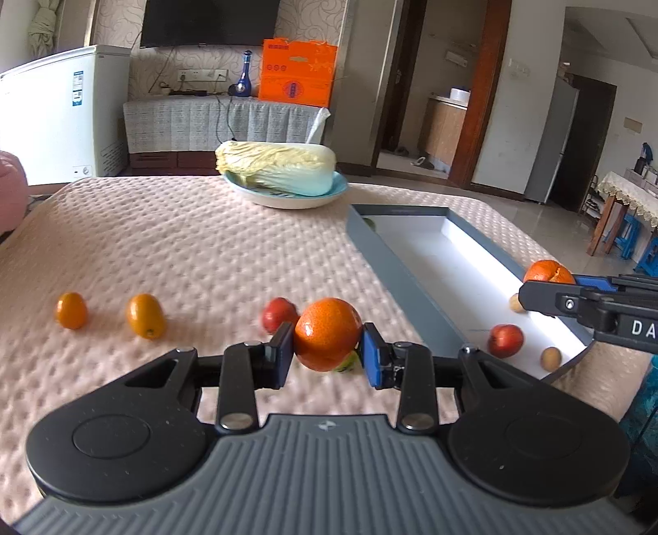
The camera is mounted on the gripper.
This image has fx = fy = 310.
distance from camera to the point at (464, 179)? 258.3 cm
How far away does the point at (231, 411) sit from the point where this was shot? 6.2 cm
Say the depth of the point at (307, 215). 44.8 cm
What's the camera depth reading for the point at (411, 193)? 62.8 cm
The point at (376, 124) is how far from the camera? 212.8 cm
